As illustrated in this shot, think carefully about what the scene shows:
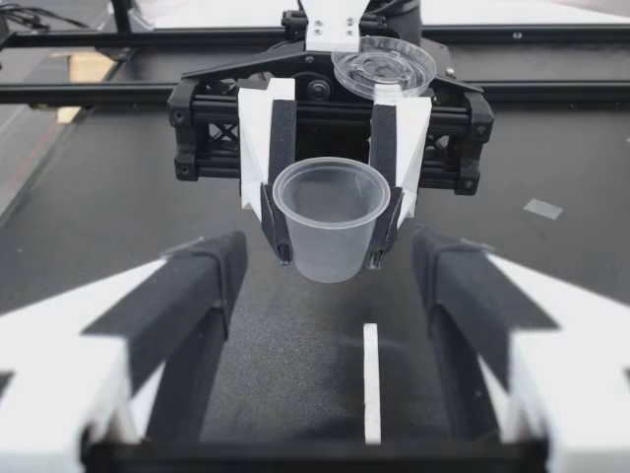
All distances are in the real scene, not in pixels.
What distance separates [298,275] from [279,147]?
194 millimetres

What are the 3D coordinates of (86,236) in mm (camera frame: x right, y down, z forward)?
(-191, -7, 530)

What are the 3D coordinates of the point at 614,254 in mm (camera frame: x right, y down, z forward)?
(236, 7, 489)

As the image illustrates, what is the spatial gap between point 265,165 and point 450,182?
10.8 cm

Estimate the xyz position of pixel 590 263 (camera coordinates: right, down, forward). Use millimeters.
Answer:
(213, 14, 481)

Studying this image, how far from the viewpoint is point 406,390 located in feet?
1.289

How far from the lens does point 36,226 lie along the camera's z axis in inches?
21.46

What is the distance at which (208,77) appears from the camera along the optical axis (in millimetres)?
335

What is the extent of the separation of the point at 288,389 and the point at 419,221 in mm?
206

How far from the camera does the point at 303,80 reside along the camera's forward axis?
32.4 centimetres

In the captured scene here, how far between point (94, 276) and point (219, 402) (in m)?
0.169

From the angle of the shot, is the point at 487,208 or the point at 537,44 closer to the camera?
the point at 487,208

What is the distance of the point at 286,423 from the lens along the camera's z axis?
37.4 centimetres

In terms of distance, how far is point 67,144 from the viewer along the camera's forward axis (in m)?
0.664

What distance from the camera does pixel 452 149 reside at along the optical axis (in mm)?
338

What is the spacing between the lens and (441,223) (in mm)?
529

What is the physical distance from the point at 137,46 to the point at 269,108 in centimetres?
65.1

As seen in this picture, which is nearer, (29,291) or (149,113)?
(29,291)

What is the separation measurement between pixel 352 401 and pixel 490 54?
22.63 inches

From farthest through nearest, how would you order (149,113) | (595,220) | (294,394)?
(149,113) > (595,220) > (294,394)

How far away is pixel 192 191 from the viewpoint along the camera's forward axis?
22.83 inches

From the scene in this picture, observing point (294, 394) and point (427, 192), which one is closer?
point (294, 394)

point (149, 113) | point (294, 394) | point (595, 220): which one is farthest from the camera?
point (149, 113)
